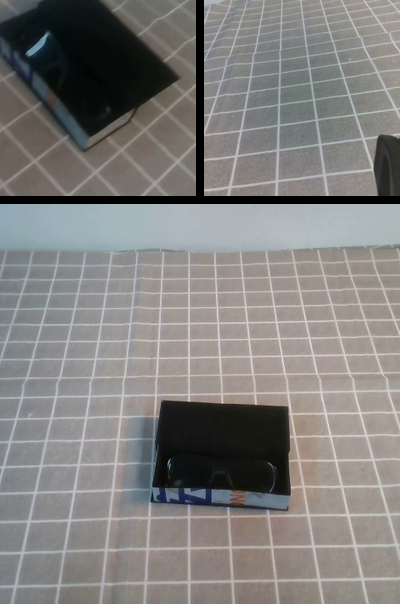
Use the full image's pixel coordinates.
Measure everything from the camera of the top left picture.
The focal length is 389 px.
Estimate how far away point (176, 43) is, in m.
0.50
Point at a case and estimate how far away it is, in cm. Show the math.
Location: (112, 65)
Opposite edges: (36, 5), (132, 116)
Apparent size = sqrt((132 - 36)**2 + (116 - 5)**2) = 147 px
Physical size ~ 16.5 cm
Depth = focal length * physical size / apparent size = 389 * 16.5 / 147 = 43.7 cm
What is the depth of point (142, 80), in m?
0.41
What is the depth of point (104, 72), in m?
0.41
